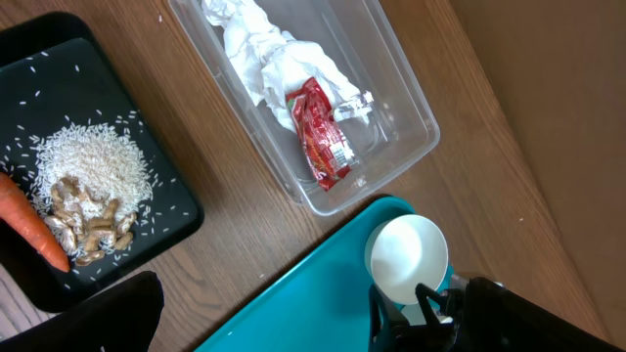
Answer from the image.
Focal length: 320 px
Input: If the red wrapper should be pushed away from the carrot, do the fingers go on its left or right side in the camera image?
Output: left
Input: Suppose someone rolled the red wrapper directly at the carrot. Would it head toward the left or right of the photo?
Output: left
Input: Would the carrot have a smaller row number than the red wrapper in an image array where row 0 is the top?
Output: no
Input: Relative to the black tray @ 83,94, is steering to the left a move toward or away from it?
Output: toward
Input: If the photo is trimmed a little at a time from the top, which of the red wrapper or the carrot gets cut off first?
Output: the red wrapper
